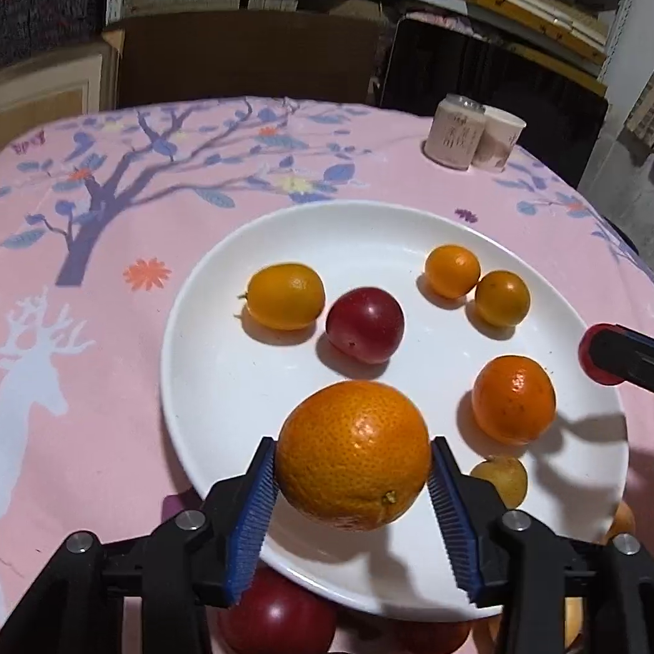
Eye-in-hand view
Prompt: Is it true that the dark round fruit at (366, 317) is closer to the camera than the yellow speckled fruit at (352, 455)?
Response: no

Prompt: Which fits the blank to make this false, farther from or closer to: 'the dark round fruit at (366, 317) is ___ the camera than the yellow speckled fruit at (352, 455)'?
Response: closer to

